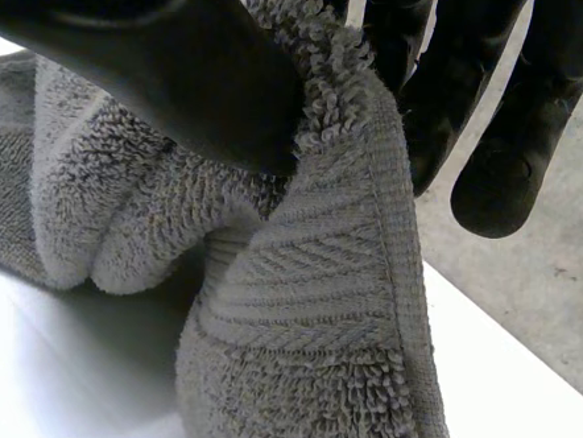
Query: Quick one: depth of the surface at 579,118 in millimeters? Number only.
Result: 609
Query: what is distance of the surface at 577,331 to the camera
[millimeters] Number only.
Result: 631
Query: how much behind the surface at 533,417 is the surface at 512,279
[millimeters] Number only.
Result: 122
Query: In the actual world, the surface at 533,417 is how far from the surface at 439,280 in millimeters? Number only.
Result: 203
Query: What's the distance from my viewpoint to the surface at 439,280 in millimeters? Number only.
Result: 676
Query: Give me the direct distance from the surface at 470,310 to the surface at 577,331. [millimeters] Number only.
Result: 137
Query: For this image, determine the depth of the surface at 524,309. [millimeters] Number only.
Result: 661
Query: How far does the surface at 470,310 lie from the point of view of this shot in millimeters? Number only.
Result: 653
